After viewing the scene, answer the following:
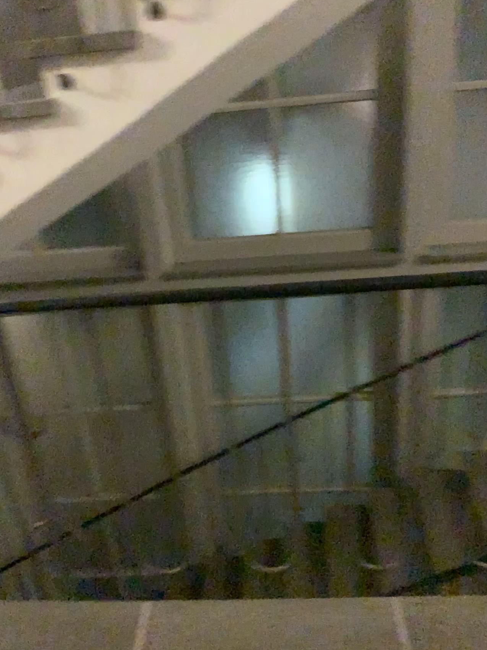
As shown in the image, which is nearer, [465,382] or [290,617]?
[290,617]

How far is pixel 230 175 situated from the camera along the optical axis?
395cm

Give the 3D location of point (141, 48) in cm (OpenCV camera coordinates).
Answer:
(-31, -82, 181)

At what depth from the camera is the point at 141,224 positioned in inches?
157

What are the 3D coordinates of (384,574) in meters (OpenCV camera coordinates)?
(0.88, 1.55, 3.85)

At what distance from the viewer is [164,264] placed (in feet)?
13.4

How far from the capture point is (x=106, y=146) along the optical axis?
1979 mm

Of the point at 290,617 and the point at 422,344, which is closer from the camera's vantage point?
the point at 290,617

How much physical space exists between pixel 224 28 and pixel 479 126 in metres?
2.37

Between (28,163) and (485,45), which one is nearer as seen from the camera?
(28,163)

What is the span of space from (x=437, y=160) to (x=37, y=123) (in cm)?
264

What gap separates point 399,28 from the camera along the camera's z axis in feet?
11.6

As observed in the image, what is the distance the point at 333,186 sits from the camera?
3920 millimetres

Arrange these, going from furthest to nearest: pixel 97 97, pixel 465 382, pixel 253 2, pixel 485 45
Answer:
pixel 465 382 > pixel 485 45 > pixel 97 97 > pixel 253 2

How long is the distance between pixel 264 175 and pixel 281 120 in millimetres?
354

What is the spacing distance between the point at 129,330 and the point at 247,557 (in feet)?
6.40

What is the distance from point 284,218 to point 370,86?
3.14 feet

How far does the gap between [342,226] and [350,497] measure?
2.09m

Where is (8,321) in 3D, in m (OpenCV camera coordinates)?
(-1.65, -0.02, 4.31)

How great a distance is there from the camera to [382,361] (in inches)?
174

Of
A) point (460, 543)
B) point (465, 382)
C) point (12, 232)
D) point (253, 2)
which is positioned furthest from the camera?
point (465, 382)

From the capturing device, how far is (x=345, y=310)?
4.37 metres

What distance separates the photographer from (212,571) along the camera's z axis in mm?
4588
